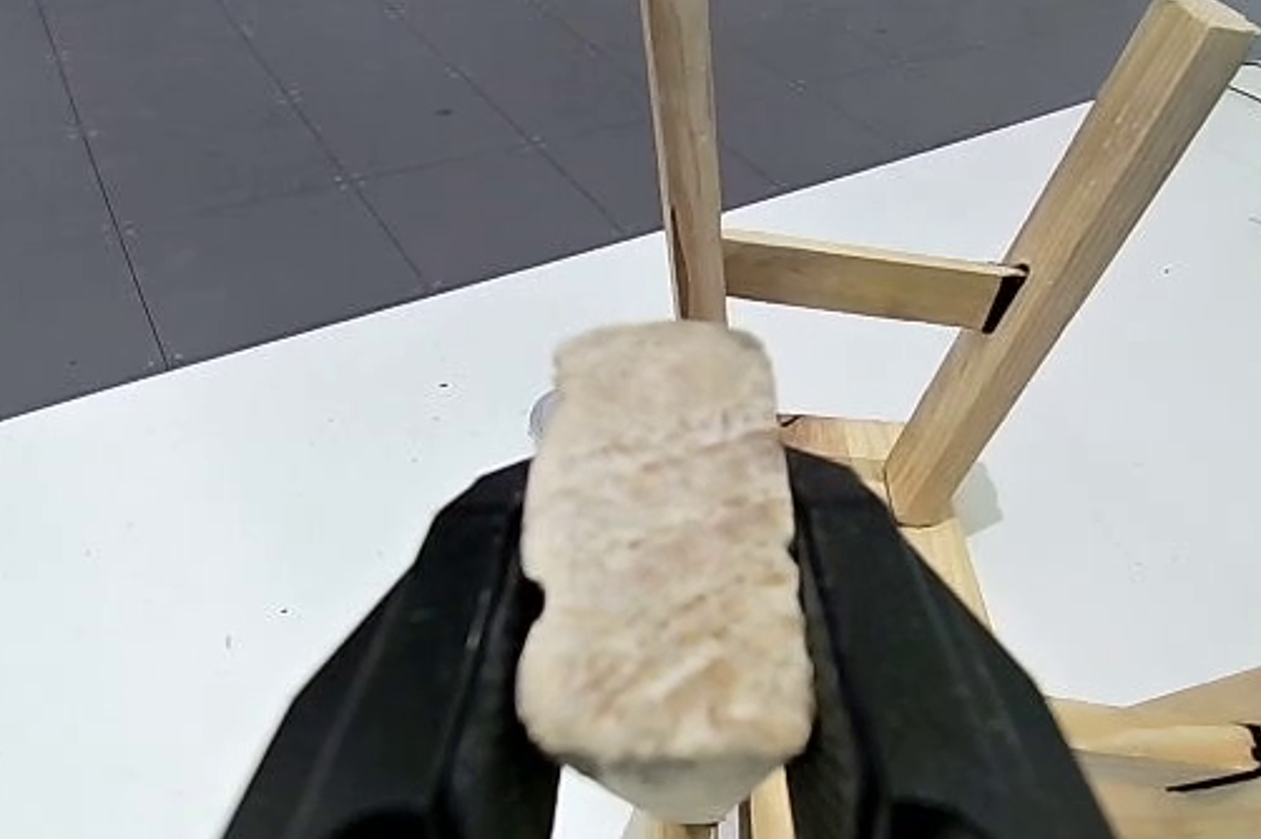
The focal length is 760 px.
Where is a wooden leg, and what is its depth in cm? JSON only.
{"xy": [1181, 59], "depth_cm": 19.4}
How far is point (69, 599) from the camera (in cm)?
30.4
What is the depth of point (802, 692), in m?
0.060
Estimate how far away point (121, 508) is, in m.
0.333
